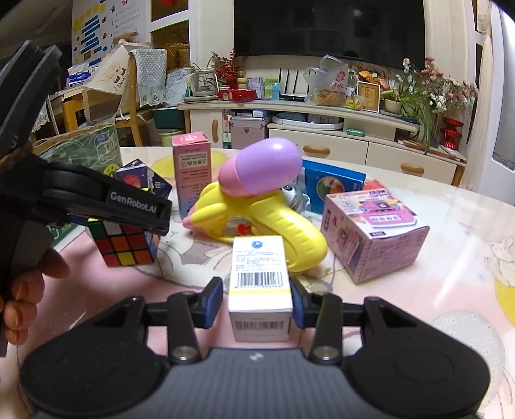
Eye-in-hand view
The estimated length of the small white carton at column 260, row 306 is 5.7 cm.
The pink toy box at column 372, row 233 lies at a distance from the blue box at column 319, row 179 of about 9.8 cm.
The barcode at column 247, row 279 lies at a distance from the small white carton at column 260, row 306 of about 1.6 cm.
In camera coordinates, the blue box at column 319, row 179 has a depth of 23.3 cm.
